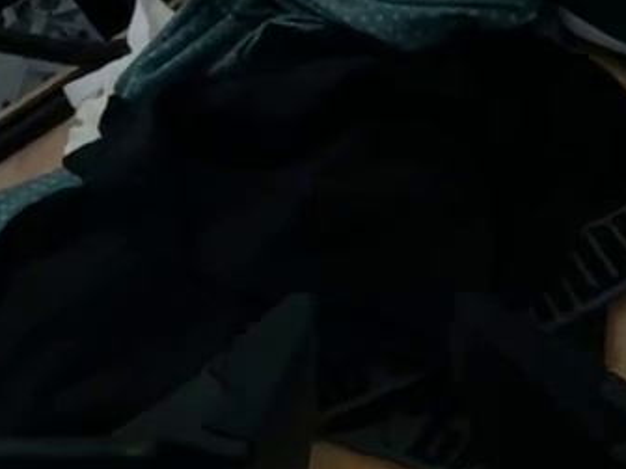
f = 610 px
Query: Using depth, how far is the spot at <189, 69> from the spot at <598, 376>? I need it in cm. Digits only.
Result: 33.8
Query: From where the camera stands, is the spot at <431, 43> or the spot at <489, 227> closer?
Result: spot at <489, 227>
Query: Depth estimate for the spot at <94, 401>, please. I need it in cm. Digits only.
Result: 20.8
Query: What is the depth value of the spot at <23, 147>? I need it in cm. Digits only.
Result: 67.0
